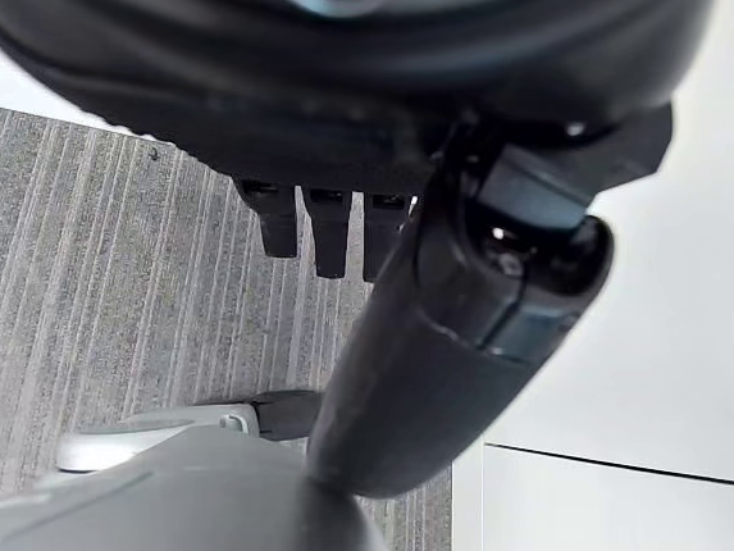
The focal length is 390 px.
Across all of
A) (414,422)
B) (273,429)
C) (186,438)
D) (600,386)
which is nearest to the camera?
(414,422)

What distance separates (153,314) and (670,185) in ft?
2.207

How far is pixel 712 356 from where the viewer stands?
0.271 meters

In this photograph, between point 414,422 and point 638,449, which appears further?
point 638,449

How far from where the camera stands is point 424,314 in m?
0.054

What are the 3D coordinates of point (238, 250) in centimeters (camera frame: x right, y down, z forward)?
(-21.4, -4.2, 68.2)

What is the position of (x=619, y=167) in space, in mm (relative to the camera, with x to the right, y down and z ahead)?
(33, -14, 50)

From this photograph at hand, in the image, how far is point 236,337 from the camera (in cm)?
64.1

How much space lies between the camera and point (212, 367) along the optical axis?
62.0cm

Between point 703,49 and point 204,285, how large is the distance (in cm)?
67.1

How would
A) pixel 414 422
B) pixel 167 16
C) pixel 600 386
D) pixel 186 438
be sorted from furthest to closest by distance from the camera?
pixel 600 386
pixel 186 438
pixel 414 422
pixel 167 16

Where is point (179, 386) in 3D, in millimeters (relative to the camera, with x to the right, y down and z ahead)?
(-275, 164, 603)

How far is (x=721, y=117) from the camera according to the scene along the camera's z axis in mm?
287

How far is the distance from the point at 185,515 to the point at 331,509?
0.146ft

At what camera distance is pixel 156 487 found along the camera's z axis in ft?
0.408

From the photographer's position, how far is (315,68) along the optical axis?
0.160 ft

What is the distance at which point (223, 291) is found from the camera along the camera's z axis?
2.155ft

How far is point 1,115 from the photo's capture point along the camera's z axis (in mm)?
651

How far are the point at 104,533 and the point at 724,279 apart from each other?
1.235 feet

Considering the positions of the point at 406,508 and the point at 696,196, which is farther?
the point at 406,508

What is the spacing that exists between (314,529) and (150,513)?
55 mm

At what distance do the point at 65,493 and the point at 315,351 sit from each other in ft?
1.786
